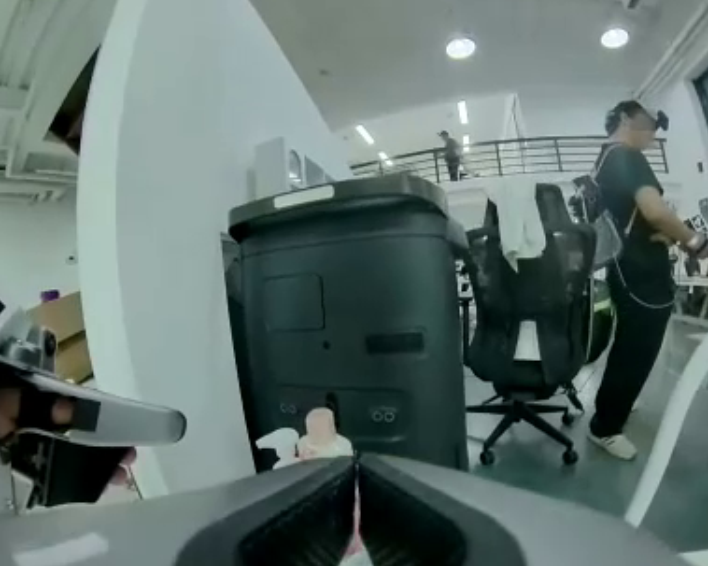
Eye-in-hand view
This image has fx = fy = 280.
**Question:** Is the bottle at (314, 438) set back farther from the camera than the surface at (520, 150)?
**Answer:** No.

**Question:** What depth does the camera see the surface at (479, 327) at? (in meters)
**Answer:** It's about 1.160 m away.

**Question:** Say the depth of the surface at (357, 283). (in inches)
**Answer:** About 22.2 in.

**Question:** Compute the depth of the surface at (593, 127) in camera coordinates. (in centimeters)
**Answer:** 408.1 cm, roughly.

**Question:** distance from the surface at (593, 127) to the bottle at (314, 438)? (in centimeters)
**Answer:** It's about 669.3 cm.

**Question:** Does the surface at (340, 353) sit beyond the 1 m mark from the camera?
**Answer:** No.

